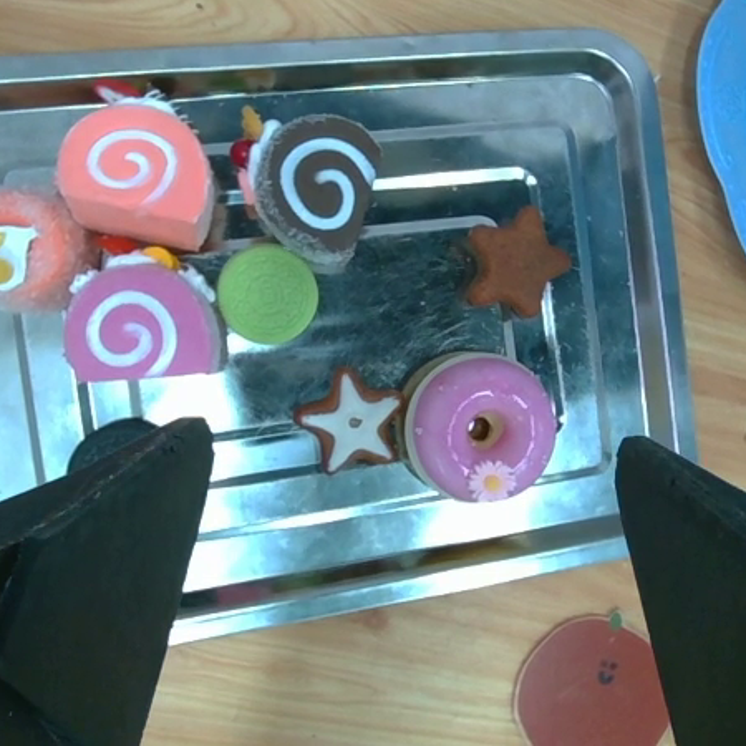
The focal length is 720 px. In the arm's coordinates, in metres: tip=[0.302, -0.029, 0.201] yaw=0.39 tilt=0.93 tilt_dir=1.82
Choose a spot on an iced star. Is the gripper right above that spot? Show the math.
Iced star: at (352, 420)
Spot straight below the gripper: (343, 412)
Error right in the picture: about 0.004 m
Error up in the picture: about -0.003 m
Picture right, in the arm's axes = (cos(yaw), sin(yaw)) = (cos(0.39), sin(0.39)) = (0.925, 0.380)
Picture up, in the arm's axes = (-sin(yaw), cos(yaw)) = (-0.380, 0.925)
Move = error right * picture right + error up * picture up = 0.004 * (0.925, 0.380) + (-0.003) * (-0.380, 0.925) = (0.005, -0.001) m
New position = tip + move = (0.302, -0.029) + (0.005, -0.001) = (0.307, -0.030) m
Length of the move = sqrt(0.005^2 + (-0.001)^2) = 0.005 m
Lined up (within 0.02 m)? 0.005 < 0.02, so yes
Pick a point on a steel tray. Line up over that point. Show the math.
Steel tray: at (647, 249)
Spot straight below the gripper: (343, 412)
Error right in the picture: about 0.149 m
Error up in the picture: about 0.083 m
Picture right, in the arm's axes = (cos(yaw), sin(yaw)) = (cos(0.39), sin(0.39)) = (0.925, 0.380)
Picture up, in the arm's axes = (-sin(yaw), cos(yaw)) = (-0.380, 0.925)
Move = error right * picture right + error up * picture up = 0.149 * (0.925, 0.380) + 0.083 * (-0.380, 0.925) = (0.106, 0.133) m
New position = tip + move = (0.302, -0.029) + (0.106, 0.133) = (0.408, 0.104) m
Length of the move = sqrt(0.106^2 + 0.133^2) = 0.170 m
Lined up before moving (within 0.02 m)? 0.170 >= 0.02, so no
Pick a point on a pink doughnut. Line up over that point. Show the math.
Pink doughnut: at (479, 428)
Spot straight below the gripper: (343, 412)
Error right in the picture: about 0.067 m
Error up in the picture: about -0.007 m
Picture right, in the arm's axes = (cos(yaw), sin(yaw)) = (cos(0.39), sin(0.39)) = (0.925, 0.380)
Picture up, in the arm's axes = (-sin(yaw), cos(yaw)) = (-0.380, 0.925)
Move = error right * picture right + error up * picture up = 0.067 * (0.925, 0.380) + (-0.007) * (-0.380, 0.925) = (0.065, 0.019) m
New position = tip + move = (0.302, -0.029) + (0.065, 0.019) = (0.367, -0.010) m
Length of the move = sqrt(0.065^2 + 0.019^2) = 0.068 m
Lined up before moving (within 0.02 m)? 0.068 >= 0.02, so no
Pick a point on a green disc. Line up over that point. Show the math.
Green disc: at (269, 294)
Spot straight below the gripper: (343, 412)
Error right in the picture: about -0.034 m
Error up in the picture: about 0.052 m
Picture right, in the arm's axes = (cos(yaw), sin(yaw)) = (cos(0.39), sin(0.39)) = (0.925, 0.380)
Picture up, in the arm's axes = (-sin(yaw), cos(yaw)) = (-0.380, 0.925)
Move = error right * picture right + error up * picture up = -0.034 * (0.925, 0.380) + 0.052 * (-0.380, 0.925) = (-0.051, 0.035) m
New position = tip + move = (0.302, -0.029) + (-0.051, 0.035) = (0.251, 0.006) m
Length of the move = sqrt((-0.051)^2 + 0.035^2) = 0.062 m
Lined up before moving (within 0.02 m)? 0.062 >= 0.02, so no
